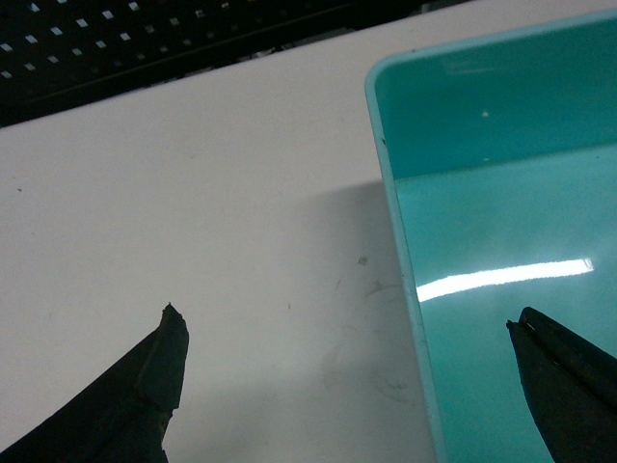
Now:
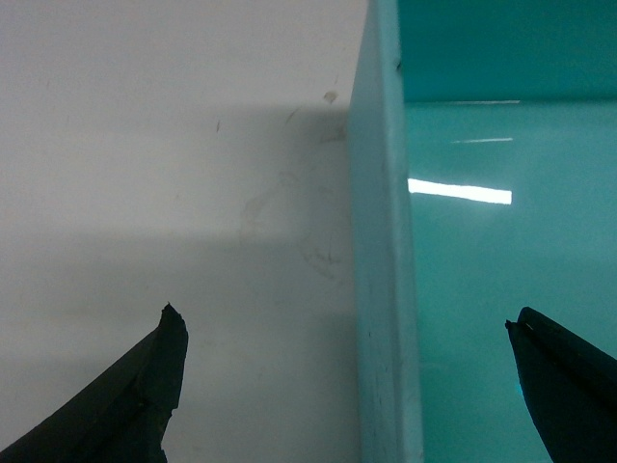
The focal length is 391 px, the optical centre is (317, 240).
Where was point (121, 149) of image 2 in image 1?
[228, 341]
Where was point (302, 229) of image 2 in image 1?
[370, 367]
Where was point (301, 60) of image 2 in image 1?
[335, 241]
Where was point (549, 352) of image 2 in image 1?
on the gripper
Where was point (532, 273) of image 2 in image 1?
hidden
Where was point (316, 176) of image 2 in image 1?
[369, 322]
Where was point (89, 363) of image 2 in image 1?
out of view
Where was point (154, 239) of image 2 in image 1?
[264, 404]
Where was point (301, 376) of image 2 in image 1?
out of view
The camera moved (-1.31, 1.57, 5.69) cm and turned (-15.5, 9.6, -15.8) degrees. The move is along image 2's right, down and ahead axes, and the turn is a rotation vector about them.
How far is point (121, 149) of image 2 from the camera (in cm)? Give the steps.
Match in image 1: (228, 341)
Lens distortion: small
Without the rotation = (228, 341) rotated by (15.5, -9.6, 15.8) degrees = (148, 199)
Shift in y = 199 - 149 = 50 px
Pixels from centre = 199 - 240 = -41 px
Depth = (focal length * move down - pixels from centre * move ahead) / shift = (391 * 1.57 - (-41) * 5.69) / 50 = (613.87 - (-233.29)) / 50 = 847.16 / 50 = 16.9 cm
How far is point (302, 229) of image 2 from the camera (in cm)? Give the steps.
Match in image 1: (370, 367)
Lens distortion: small
Without the rotation = (370, 367) rotated by (15.5, -9.6, 15.8) degrees = (283, 258)
Shift in y = 258 - 229 = 29 px
Pixels from centre = 258 - 240 = 18 px
Depth = (focal length * move down - pixels from centre * move ahead) / shift = (391 * 1.57 - 18 * 5.69) / 29 = (613.87 - 102.42) / 29 = 511.45 / 29 = 17.6 cm
